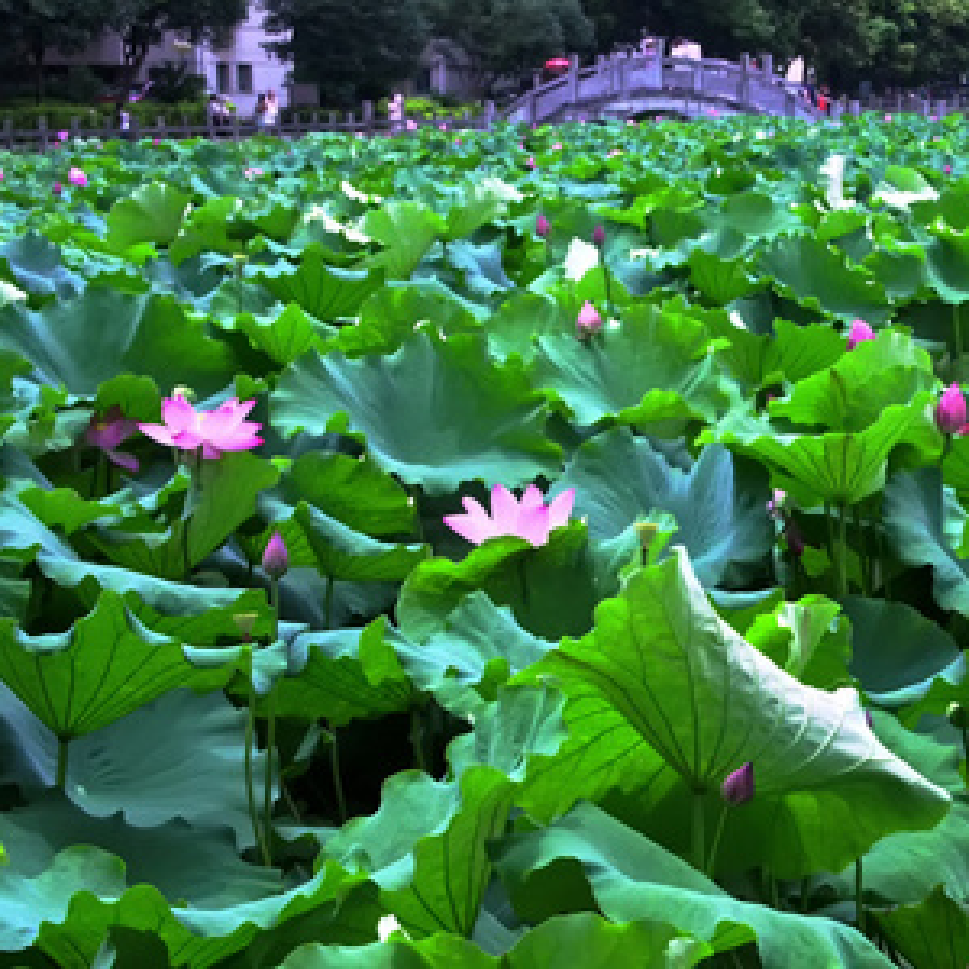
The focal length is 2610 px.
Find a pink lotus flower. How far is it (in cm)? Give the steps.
Pixel: (511, 515)
Edges: (444, 521), (573, 508)
Size in the image = sqrt((573 - 444)**2 + (521 - 508)**2) = 130 px
Real size ~ 21.1 cm
Depth = focal length * real size / size in the image = 2610 * 21.1 / 130 = 423.6 cm
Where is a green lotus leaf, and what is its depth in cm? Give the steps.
Pixel: (741, 725)
Edges: (599, 618), (922, 828)
Size in the image = sqrt((922 - 599)**2 + (828 - 618)**2) = 385 px
Real size ~ 49.4 cm
Depth = focal length * real size / size in the image = 2610 * 49.4 / 385 = 334.9 cm
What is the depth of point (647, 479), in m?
4.953
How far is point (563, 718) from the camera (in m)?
3.418
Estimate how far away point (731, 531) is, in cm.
474.4
